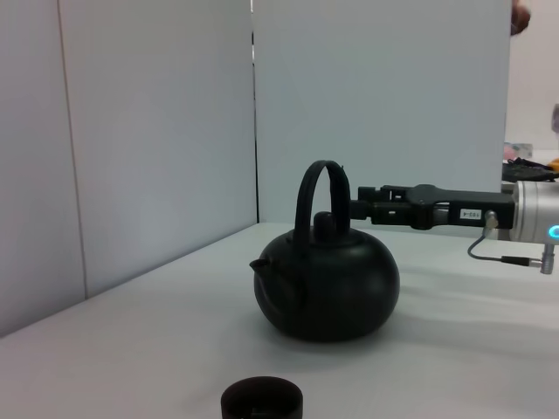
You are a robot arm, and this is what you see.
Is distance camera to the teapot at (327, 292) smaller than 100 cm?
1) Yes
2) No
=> 1) Yes
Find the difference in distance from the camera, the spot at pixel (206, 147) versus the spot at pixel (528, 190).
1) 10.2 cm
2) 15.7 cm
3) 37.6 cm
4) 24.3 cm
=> 3) 37.6 cm
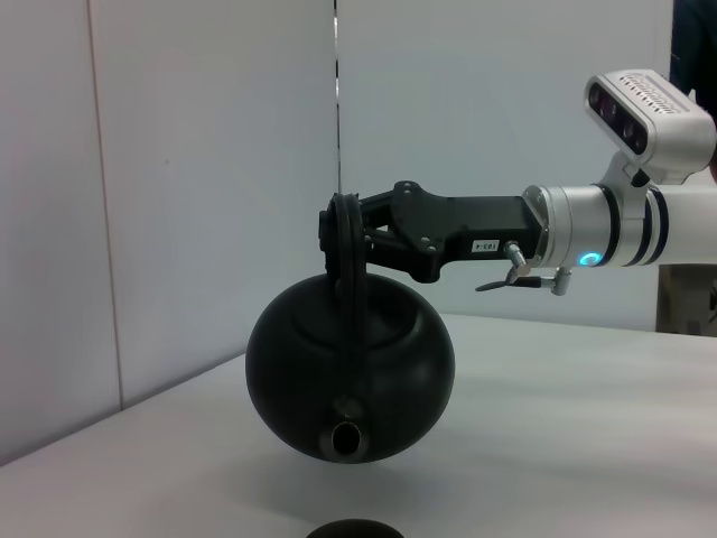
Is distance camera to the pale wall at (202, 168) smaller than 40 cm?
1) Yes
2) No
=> 2) No
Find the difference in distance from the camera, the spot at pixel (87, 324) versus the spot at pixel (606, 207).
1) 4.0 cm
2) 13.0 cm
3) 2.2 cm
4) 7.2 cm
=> 2) 13.0 cm
